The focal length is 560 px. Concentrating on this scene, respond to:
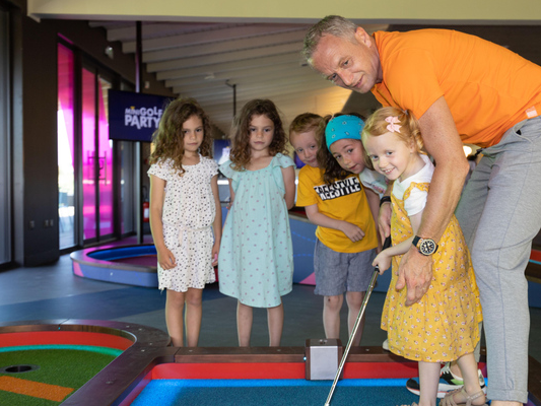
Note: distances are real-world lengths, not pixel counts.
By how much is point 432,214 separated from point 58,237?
22.2ft

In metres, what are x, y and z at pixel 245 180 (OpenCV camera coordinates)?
(-0.12, -0.11, 2.63)

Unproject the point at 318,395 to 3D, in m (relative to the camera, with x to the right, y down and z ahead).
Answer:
(0.15, 0.60, 1.71)

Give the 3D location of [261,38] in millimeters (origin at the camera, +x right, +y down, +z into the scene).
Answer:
(-151, -2881, 9779)

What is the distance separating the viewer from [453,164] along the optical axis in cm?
134

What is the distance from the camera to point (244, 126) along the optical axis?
2583 millimetres

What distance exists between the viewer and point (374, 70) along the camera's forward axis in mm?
1498

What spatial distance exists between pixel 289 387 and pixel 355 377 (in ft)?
0.79

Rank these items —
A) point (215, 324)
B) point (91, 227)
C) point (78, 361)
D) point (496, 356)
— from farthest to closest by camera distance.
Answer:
point (91, 227) → point (215, 324) → point (78, 361) → point (496, 356)

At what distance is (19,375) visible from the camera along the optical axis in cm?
217

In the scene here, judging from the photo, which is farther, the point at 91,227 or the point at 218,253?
the point at 91,227

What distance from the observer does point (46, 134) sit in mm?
6999

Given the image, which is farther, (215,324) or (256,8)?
(256,8)

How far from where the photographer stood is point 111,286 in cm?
503

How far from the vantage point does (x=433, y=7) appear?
6016mm

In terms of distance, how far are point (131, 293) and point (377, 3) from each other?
3975mm

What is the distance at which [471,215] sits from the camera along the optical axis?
182cm

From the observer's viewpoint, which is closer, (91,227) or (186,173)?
(186,173)

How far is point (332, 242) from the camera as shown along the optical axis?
8.39ft

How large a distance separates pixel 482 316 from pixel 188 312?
1508mm

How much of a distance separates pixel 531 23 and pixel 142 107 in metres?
4.89

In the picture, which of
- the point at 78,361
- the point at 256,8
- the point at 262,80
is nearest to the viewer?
the point at 78,361

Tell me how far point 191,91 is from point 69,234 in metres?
7.41
